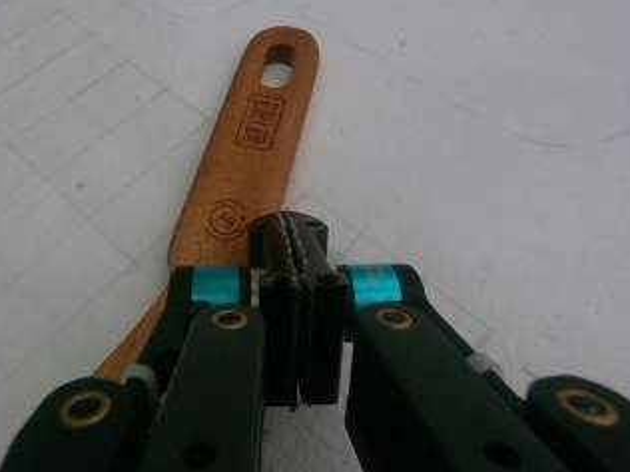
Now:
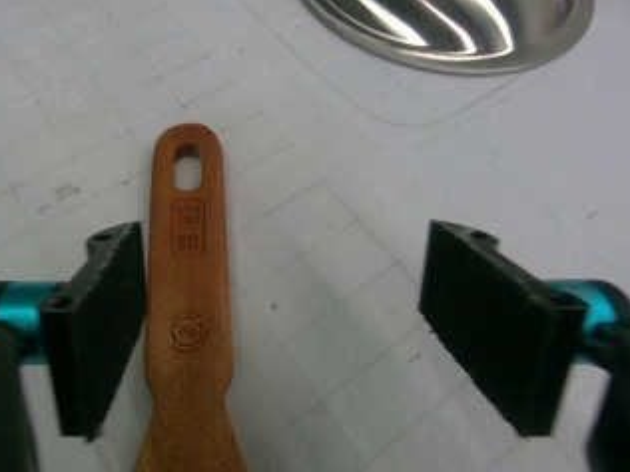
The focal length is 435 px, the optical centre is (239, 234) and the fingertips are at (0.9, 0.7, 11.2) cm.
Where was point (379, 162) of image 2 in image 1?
[187, 33]
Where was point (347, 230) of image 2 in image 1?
[155, 99]
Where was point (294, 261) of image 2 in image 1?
[99, 139]
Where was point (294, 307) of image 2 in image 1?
[100, 182]
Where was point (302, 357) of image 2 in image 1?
[111, 225]
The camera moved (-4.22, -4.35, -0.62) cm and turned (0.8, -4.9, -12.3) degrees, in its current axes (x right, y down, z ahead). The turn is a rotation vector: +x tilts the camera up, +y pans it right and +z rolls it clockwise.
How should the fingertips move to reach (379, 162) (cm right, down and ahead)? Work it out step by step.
Same point in image 1: (187, 33)
Lens distortion: small
With the camera's turn undone = (187, 33) rotated by (-0.8, 4.9, 12.3) degrees = (267, 38)
Shift in y = 38 - 162 = -124 px
Pixels from centre = 38 - 234 = -196 px
Depth = (focal length × move down - pixels from centre × move ahead) / shift = (435 × (-4.35) - (-196) × (-0.62)) / (-124) = (-1892.25 - 121.52) / (-124) = -2013.77 / (-124) = 16.2 cm
Right of the camera = (x - centre x) × depth / focal length = (379 - 239) × 16.2 / 435 = 5.2 cm
Down from the camera = (y - centre y) × depth / focal length = (162 - 234) × 16.2 / 435 = -2.7 cm
Offset = (right, down, depth) - fingertips = (5.2, -2.7, 16.2) - (0.9, 0.7, 11.2) = (4.3, -3.4, 5.0) cm
Between the fingers? no
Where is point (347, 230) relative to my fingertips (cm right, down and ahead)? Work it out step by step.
Same point in image 1: (155, 99)
Lens distortion: small
With the camera's turn undone = (155, 99) rotated by (-0.8, 4.9, 12.3) degrees = (222, 96)
Shift in y = 96 - 230 = -134 px
Pixels from centre = 96 - 234 = -138 px
Depth = (focal length × move down - pixels from centre × move ahead) / shift = (435 × (-4.35) - (-138) × (-0.62)) / (-134) = (-1892.25 - 85.56) / (-134) = -1977.81 / (-134) = 14.8 cm
Right of the camera = (x - centre x) × depth / focal length = (347 - 239) × 14.8 / 435 = 3.7 cm
Down from the camera = (y - centre y) × depth / focal length = (230 - 234) × 14.8 / 435 = -0.1 cm
Offset = (right, down, depth) - fingertips = (3.7, -0.1, 14.8) - (0.9, 0.7, 11.2) = (2.8, -0.8, 3.6) cm
Between the fingers? no
